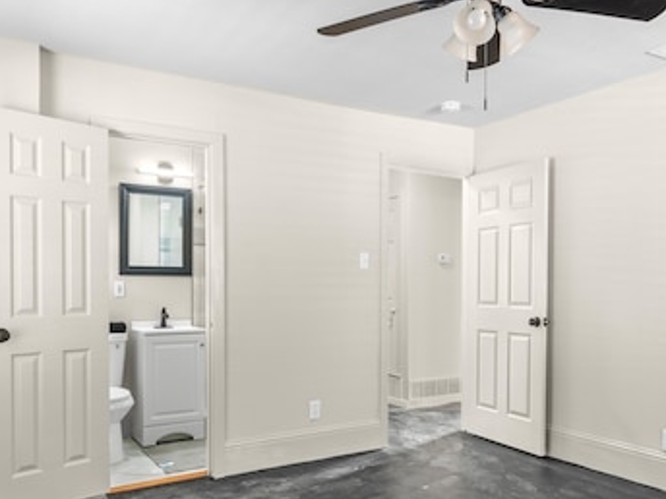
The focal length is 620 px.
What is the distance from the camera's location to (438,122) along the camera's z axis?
4.75 metres

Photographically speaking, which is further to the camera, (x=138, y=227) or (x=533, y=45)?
(x=138, y=227)

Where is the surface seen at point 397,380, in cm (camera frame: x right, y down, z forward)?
(63, 126, 589)

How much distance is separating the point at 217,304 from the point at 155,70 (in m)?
1.41

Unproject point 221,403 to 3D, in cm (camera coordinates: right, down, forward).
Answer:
(-67, 94, 378)

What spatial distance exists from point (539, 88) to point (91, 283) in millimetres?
2869

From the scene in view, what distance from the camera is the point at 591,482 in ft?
11.7

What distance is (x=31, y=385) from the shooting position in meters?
3.12

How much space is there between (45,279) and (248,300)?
46.8 inches

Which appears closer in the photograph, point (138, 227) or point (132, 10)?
point (132, 10)

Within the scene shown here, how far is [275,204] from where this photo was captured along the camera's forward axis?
160 inches

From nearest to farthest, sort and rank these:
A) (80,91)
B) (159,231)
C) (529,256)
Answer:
1. (80,91)
2. (529,256)
3. (159,231)

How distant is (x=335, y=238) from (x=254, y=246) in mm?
602

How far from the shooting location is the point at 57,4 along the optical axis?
2.88 meters

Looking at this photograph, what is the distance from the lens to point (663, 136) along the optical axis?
358 centimetres

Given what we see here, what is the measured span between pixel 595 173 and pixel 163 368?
3.28 metres

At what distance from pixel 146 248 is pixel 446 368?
3005 mm

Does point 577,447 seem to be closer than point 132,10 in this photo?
No

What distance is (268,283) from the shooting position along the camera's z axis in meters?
4.02

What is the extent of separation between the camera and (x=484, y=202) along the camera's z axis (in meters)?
4.67

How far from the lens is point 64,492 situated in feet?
10.4

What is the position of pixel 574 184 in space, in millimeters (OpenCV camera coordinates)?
(1610, -426, 4115)

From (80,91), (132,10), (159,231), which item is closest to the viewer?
(132,10)
